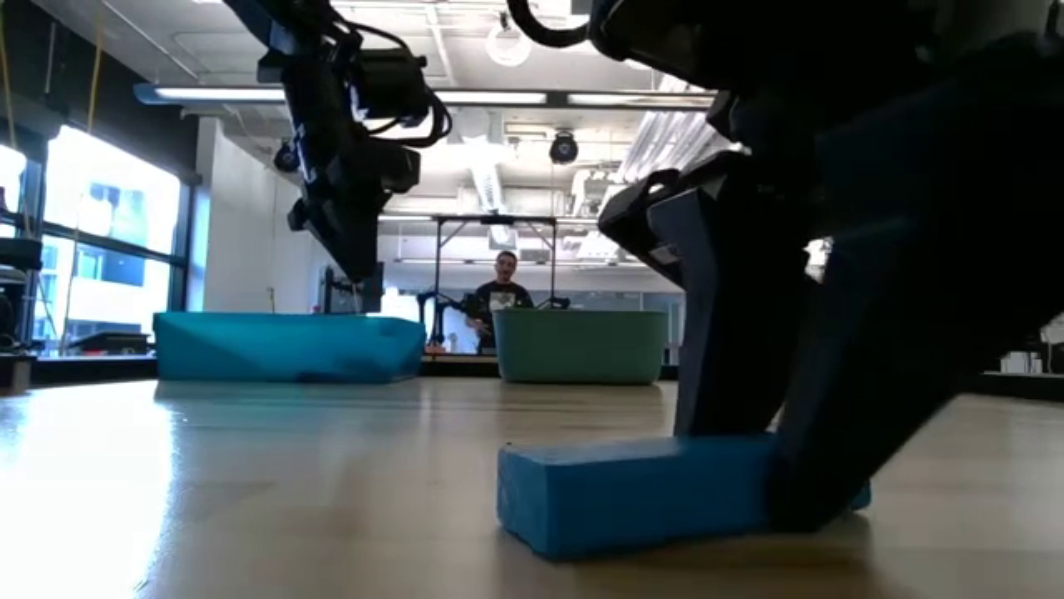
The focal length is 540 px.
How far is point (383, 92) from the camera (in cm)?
53.5
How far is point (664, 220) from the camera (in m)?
0.17
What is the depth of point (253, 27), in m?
0.52
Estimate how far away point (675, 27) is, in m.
0.13
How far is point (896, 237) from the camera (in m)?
0.10
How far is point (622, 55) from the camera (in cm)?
14.5
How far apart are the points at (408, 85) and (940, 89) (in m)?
0.51
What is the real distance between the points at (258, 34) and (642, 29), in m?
0.52
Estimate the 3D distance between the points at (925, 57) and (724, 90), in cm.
5.0
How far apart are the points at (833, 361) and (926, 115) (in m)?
0.05
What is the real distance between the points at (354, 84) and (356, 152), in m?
0.13
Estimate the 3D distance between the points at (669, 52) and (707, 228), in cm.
4.8
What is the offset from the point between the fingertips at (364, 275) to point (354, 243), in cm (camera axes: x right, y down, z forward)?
0.0, -2.8, -2.9
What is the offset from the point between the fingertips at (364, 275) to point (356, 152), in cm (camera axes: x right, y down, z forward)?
2.0, -9.7, -8.8
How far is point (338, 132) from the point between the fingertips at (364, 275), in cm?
13.6
